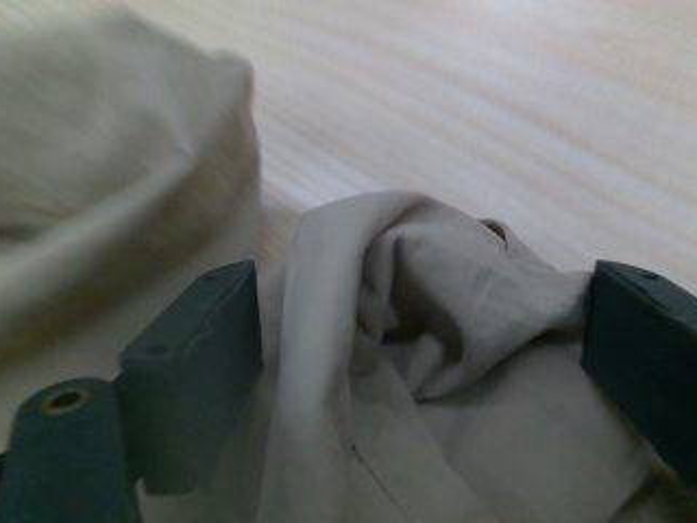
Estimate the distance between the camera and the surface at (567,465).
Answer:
4 in
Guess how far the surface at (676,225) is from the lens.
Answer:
6 in
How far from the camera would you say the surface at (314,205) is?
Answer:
7 in
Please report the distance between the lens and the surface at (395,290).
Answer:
5 in
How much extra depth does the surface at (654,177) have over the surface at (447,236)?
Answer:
1 in
